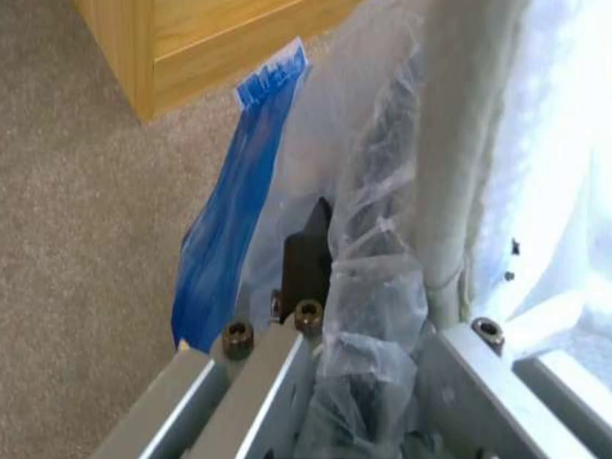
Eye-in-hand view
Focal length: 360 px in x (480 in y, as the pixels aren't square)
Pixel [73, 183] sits 42.1 cm from the camera.
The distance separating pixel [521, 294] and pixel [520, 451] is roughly 6.9 cm.
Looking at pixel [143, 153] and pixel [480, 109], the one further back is pixel [143, 153].
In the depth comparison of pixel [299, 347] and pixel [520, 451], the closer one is pixel [520, 451].
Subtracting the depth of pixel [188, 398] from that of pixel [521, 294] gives 4.7 cm.
